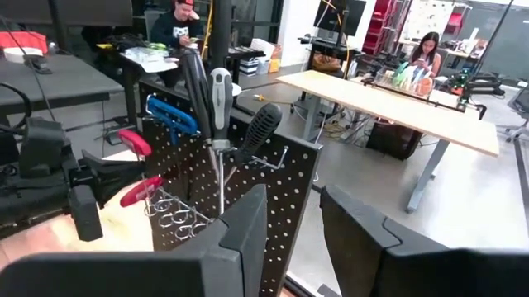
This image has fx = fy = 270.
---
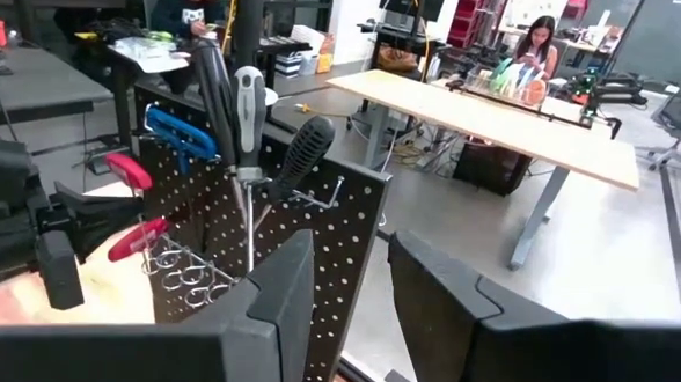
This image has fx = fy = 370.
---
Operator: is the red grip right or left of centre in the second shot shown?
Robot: Left.
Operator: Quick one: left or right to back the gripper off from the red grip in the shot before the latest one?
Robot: Right.
